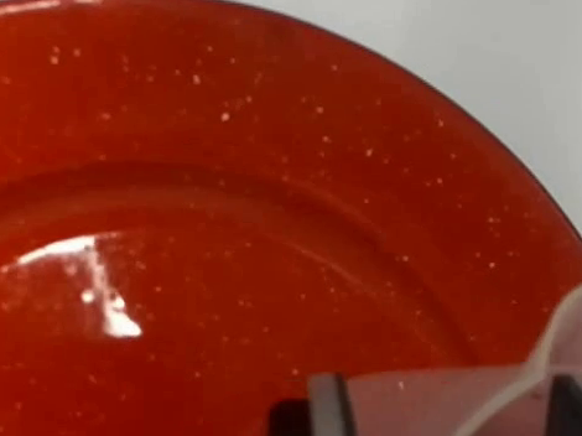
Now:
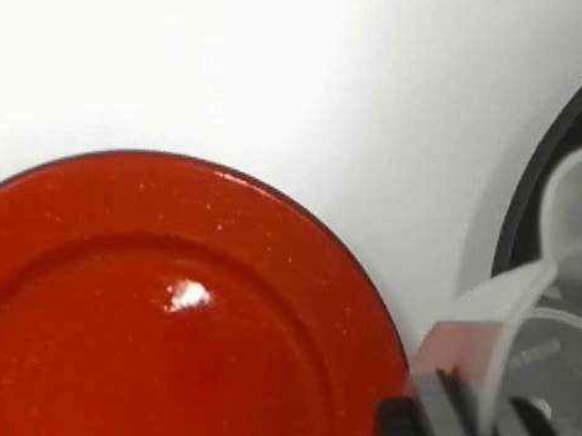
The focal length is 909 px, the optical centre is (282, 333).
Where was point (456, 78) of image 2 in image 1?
out of view
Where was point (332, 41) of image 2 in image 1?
out of view
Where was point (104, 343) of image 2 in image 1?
[45, 400]
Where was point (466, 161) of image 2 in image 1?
out of view
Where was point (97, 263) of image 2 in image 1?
out of view
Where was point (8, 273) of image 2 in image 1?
out of view
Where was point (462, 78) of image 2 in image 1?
out of view
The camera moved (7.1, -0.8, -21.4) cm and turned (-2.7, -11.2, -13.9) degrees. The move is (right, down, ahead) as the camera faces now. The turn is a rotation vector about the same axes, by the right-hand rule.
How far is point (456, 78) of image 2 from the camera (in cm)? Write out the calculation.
In image 1: out of view, so can't triangulate
Depth ≈ 44.3 cm
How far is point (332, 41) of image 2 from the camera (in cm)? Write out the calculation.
In image 1: out of view, so can't triangulate
Depth ≈ 44.0 cm
